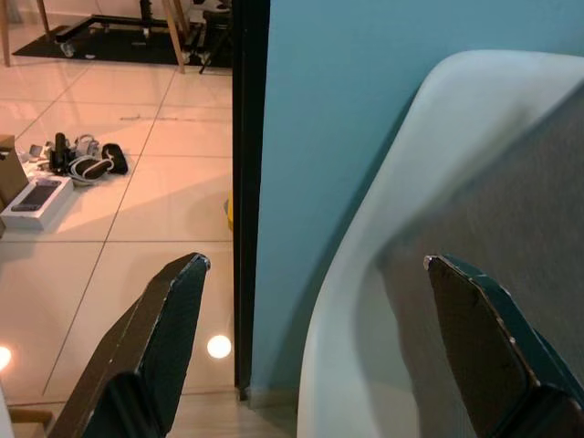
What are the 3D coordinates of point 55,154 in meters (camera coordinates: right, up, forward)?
(-0.899, 0.230, 1.377)

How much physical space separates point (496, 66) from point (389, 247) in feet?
0.692

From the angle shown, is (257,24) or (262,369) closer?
(257,24)

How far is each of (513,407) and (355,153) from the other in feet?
1.254

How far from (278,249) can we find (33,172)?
1.218 metres

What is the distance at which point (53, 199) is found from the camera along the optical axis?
1221 mm

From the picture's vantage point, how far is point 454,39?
35.9cm

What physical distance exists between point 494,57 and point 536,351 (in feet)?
1.196

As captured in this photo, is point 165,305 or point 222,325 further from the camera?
point 222,325

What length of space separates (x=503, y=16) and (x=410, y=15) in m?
0.089

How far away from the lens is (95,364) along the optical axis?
0.069 m

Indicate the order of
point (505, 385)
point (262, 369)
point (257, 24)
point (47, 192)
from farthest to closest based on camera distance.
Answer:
1. point (47, 192)
2. point (262, 369)
3. point (257, 24)
4. point (505, 385)

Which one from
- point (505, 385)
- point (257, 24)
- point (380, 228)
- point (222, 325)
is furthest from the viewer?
point (222, 325)

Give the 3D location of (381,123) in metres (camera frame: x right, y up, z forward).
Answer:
(0.095, 0.103, 0.413)

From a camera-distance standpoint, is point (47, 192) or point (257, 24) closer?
point (257, 24)

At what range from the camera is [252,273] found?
1.895ft

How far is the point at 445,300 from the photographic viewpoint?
0.328 ft

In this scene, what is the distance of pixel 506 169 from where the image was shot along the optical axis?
1.238 feet

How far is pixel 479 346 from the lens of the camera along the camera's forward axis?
8.2 cm

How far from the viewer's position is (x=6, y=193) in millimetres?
1179

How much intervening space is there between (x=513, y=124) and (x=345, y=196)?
19.9 centimetres

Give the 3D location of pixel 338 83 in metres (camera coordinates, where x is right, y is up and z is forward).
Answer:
(0.043, 0.136, 0.381)

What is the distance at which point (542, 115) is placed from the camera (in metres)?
0.358
